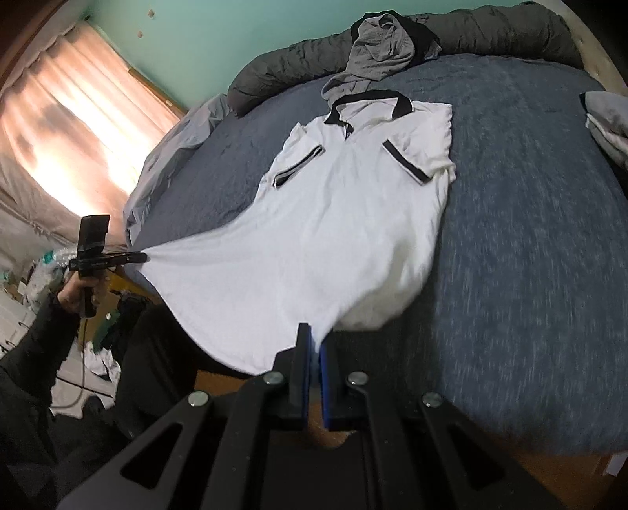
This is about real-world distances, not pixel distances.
Input: Report the point-to-point distance between point x=369, y=354 and point x=481, y=97.
Output: 630mm
Input: How far away from the viewer does point x=303, y=82 sit?
Output: 904mm
Input: What's the distance from my viewpoint to point x=481, y=97?
Output: 366mm
